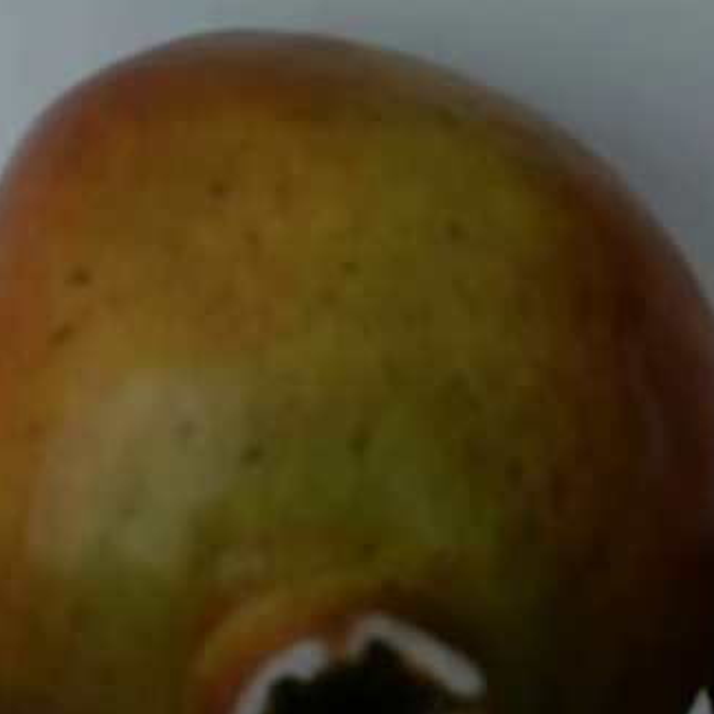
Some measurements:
the pomegranate seen at <316, 404> lateral displacement from the fingertips: 0.3 centimetres to the right
Up or down in image to aim the gripper at the pomegranate seen at <316, 404>: up
